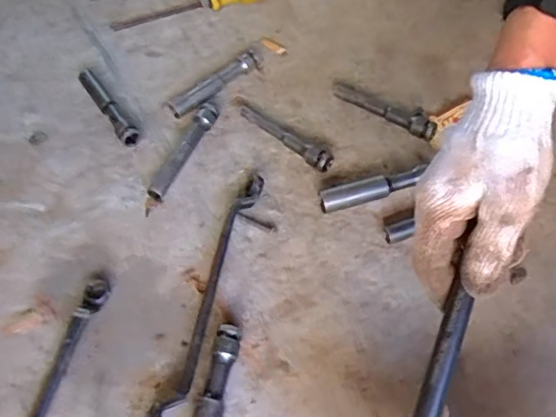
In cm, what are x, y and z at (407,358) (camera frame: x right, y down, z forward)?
(11.2, 12.8, 47.8)

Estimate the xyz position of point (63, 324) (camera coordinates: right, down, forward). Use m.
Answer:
(-0.190, 0.102, 0.504)

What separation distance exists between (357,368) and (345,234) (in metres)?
0.131

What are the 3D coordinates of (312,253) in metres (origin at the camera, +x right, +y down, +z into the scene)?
(0.034, 0.043, 0.536)

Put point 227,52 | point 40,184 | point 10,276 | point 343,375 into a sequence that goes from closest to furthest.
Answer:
point 343,375 → point 10,276 → point 40,184 → point 227,52

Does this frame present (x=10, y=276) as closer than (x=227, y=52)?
Yes

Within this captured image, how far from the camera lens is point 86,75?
650mm

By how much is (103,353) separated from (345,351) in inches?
8.13

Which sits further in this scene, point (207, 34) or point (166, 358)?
point (207, 34)

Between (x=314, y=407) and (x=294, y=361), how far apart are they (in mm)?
41

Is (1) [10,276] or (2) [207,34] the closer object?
(1) [10,276]

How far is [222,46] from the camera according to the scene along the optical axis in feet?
2.379

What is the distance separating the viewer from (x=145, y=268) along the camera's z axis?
1.741ft

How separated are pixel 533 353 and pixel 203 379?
0.281 meters

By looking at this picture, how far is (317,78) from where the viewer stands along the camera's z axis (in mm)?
681

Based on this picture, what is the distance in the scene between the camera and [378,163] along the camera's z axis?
0.601 metres

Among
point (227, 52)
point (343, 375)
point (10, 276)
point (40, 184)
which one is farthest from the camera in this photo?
point (227, 52)

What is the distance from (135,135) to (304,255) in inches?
9.33

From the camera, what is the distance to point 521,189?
330 millimetres

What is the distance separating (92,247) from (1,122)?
21.9cm

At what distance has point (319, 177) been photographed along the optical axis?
596 millimetres

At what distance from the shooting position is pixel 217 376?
45.3cm

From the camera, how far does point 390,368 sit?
475mm
